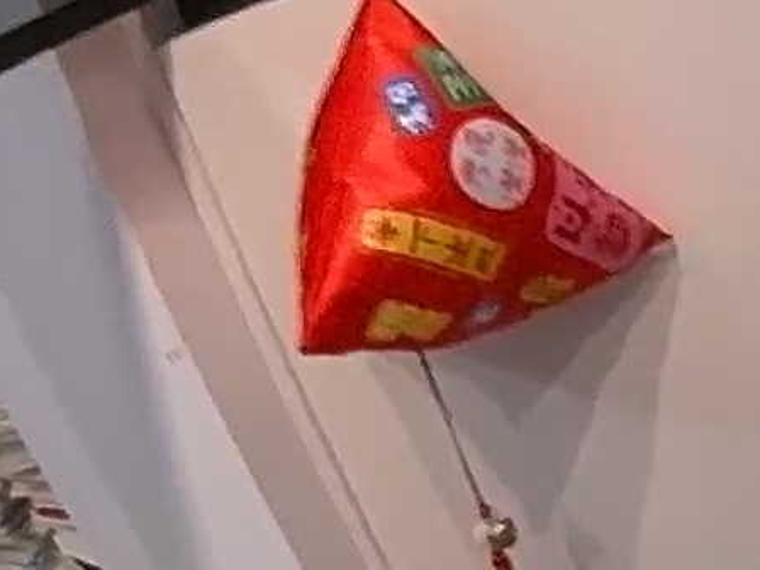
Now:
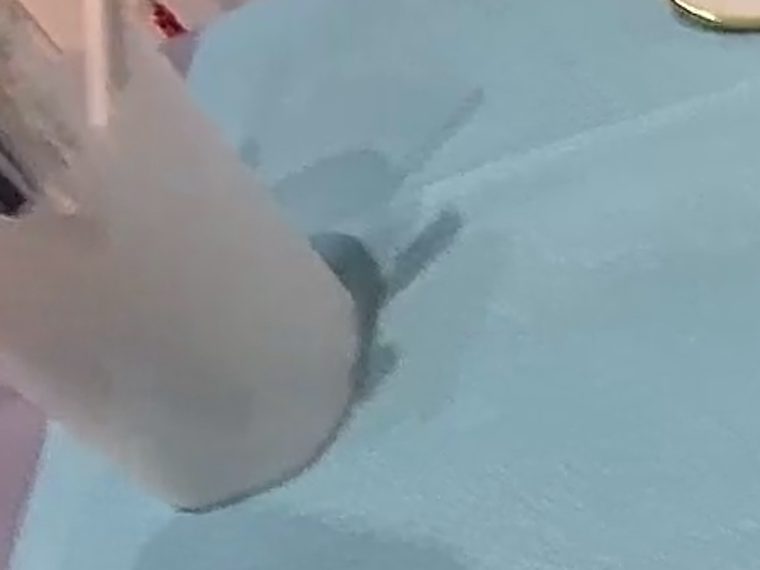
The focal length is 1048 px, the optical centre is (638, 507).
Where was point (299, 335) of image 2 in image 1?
out of view
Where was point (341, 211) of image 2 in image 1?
out of view
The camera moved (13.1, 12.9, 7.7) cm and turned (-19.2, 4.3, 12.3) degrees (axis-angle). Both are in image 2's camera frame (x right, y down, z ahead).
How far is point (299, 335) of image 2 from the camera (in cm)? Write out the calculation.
In image 1: out of view, so can't triangulate
Depth ≈ 22.5 cm
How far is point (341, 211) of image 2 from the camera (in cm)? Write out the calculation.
In image 1: out of view, so can't triangulate
Depth ≈ 28.4 cm
